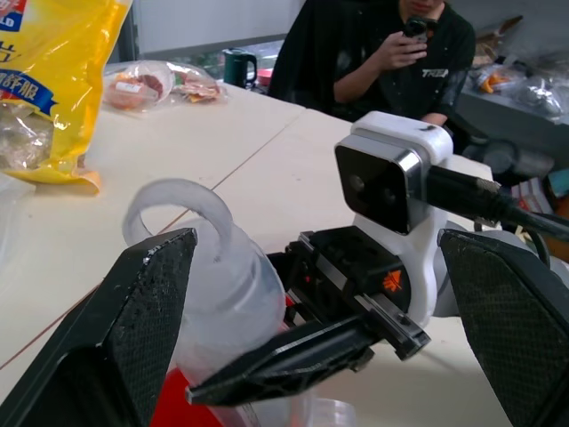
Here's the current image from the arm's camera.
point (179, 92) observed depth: 25 in
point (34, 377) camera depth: 2 in
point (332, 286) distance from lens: 6 in
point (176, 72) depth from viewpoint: 26 in
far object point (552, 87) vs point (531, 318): point (552, 87)
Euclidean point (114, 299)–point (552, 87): 67 in
